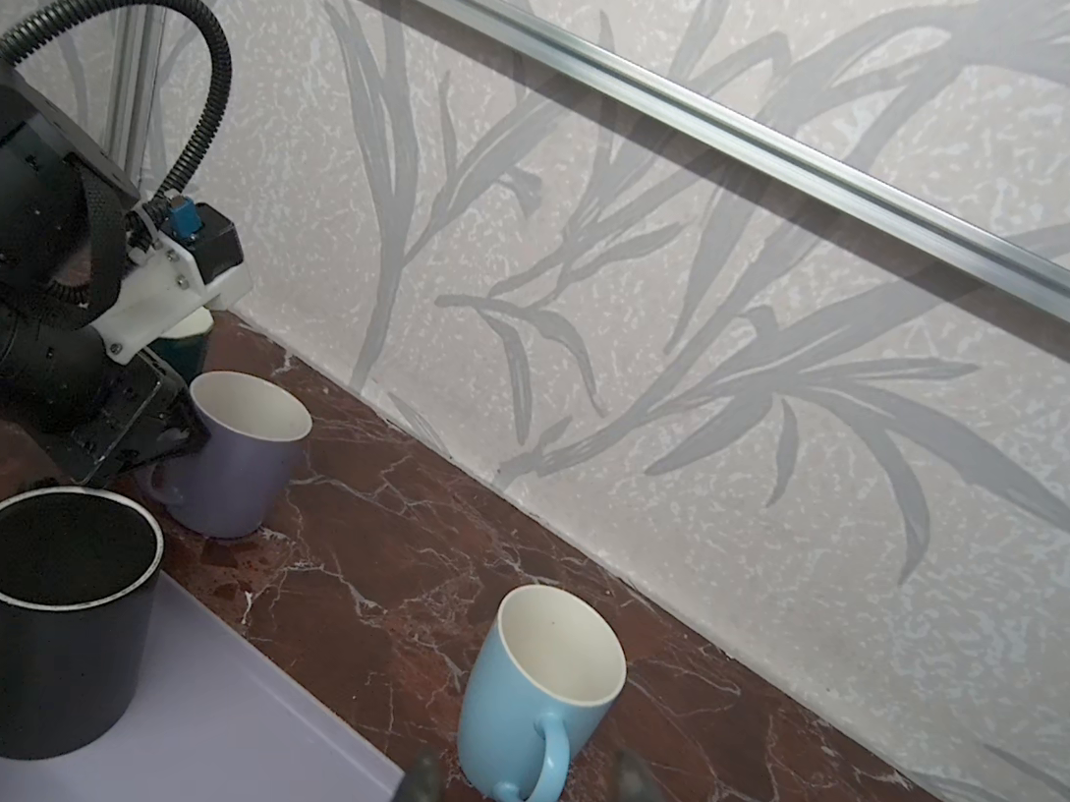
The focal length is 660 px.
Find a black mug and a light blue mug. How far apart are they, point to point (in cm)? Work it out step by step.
Black mug: at (66, 544), depth ≈ 34.6 cm
Light blue mug: at (551, 662), depth ≈ 43.5 cm
Difference across the image ≈ 27.4 cm
Depth difference = 43.5 - 34.6 = 8.9 cm
Distance = √(difference across the image² + depth difference²) = √(27.4² + 8.9²) = 28.8 cm
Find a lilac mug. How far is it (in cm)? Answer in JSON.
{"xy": [217, 486], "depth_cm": 46.6}
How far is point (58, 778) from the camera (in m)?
0.33
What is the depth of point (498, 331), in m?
0.70
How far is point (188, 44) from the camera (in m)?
0.76
